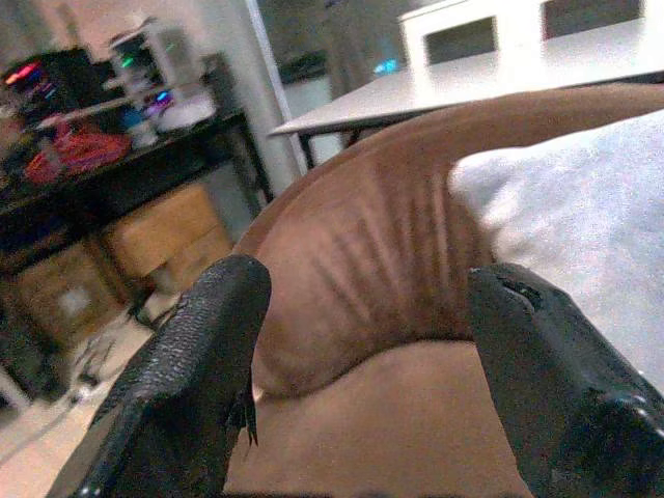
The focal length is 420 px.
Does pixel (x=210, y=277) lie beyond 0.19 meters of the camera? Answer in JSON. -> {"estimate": false}
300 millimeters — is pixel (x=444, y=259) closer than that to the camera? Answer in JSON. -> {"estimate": false}
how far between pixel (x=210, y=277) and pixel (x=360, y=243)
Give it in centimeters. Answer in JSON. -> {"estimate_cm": 59.7}
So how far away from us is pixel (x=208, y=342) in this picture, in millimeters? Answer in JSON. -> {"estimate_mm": 66}
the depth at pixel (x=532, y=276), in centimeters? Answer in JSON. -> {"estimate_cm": 8.2}
